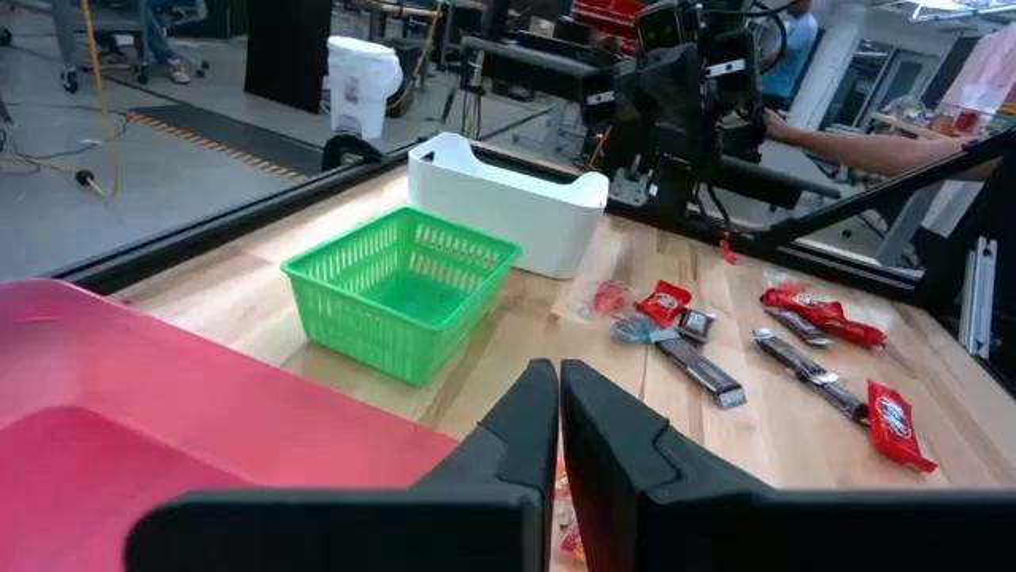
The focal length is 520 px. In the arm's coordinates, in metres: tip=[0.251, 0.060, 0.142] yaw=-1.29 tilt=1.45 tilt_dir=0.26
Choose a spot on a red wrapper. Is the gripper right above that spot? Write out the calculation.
Red wrapper: pixel (894, 437)
Going straight down, the gripper lands: below the image
Error right in the image ≈ 0.305 m
Error up in the image ≈ 0.196 m
Image right, in the arm's axes = (cos(yaw), sin(yaw)) = (cos(-1.29), sin(-1.29)) = (0.277, -0.961)
Image up, in the arm's axes = (-sin(yaw), cos(yaw)) = (0.961, 0.277)
Move = error right × image right + error up × image up = 0.305 × (0.277, -0.961) + 0.196 × (0.961, 0.277) = (0.273, -0.239) m
Goal = tip + move = (0.251, 0.060) + (0.273, -0.239) = (0.524, -0.179) m
Length of the move = √(0.273² + (-0.239)²) = 0.363 m
Lined up (within 0.02 m)? 0.363 ≥ 0.02, so no
